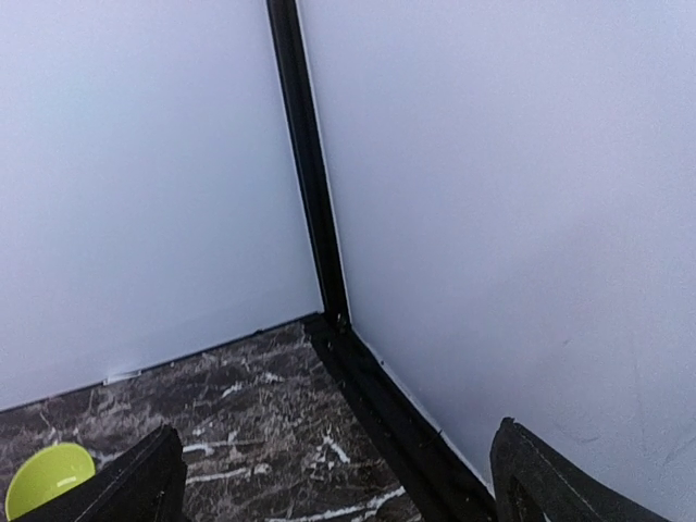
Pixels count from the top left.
Operator: How much distance separates the camera from the surface at column 135, row 364 (cm)? A rough figure will do. Answer in JSON.
Robot: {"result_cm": 48}
Operator: Which is farther from the spot the photo was taken from, the surface at column 71, row 260 or the surface at column 370, row 21? Answer in JSON.
Robot: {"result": "surface at column 71, row 260"}
Operator: Where along the depth axis is the surface at column 320, row 368, counting from the camera (cm)? A rough figure will do. Answer in JSON.
Robot: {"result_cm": 43}
Operator: What distance separates the surface at column 193, row 505 from the camera (cm)? A rough figure will do. Answer in JSON.
Robot: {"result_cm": 27}
Operator: The surface at column 330, row 422 — depth (cm)? A rough figure will do. Answer in JSON.
Robot: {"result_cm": 35}
